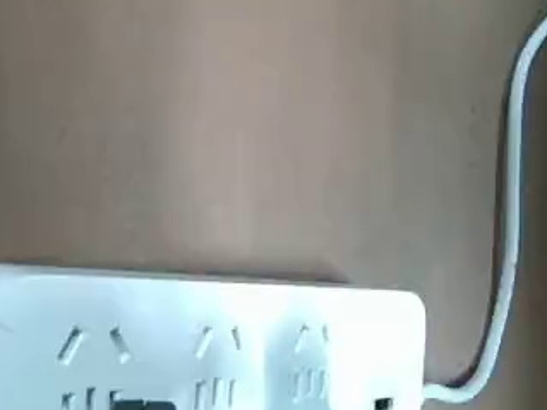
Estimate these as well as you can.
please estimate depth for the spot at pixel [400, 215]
~307 mm.
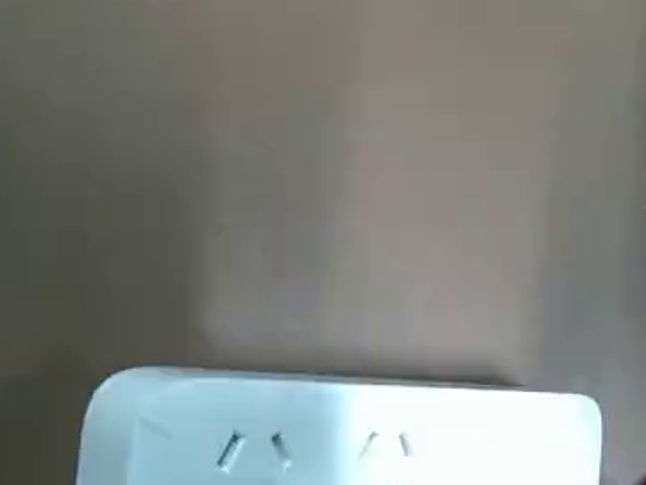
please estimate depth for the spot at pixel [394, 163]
~227 mm.
